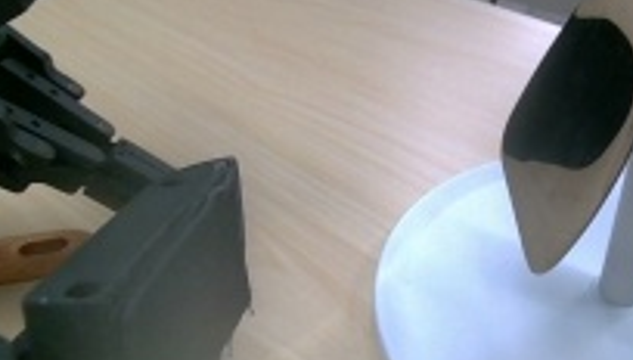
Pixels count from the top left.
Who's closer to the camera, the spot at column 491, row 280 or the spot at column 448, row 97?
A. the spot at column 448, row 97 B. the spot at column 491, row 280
B

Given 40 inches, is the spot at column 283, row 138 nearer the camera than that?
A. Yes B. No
A

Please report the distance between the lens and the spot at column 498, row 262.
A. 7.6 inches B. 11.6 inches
B

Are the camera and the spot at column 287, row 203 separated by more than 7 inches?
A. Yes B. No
A

